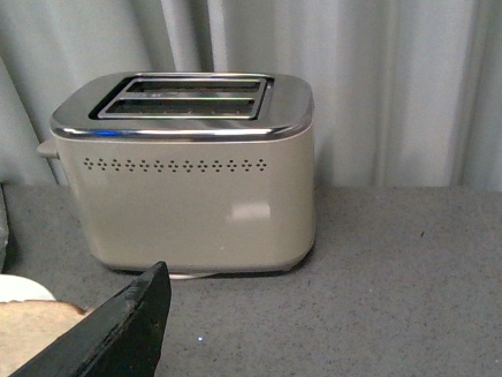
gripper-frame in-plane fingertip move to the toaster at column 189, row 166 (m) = left: 0.12; down: 0.14
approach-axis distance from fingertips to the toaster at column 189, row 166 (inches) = 11
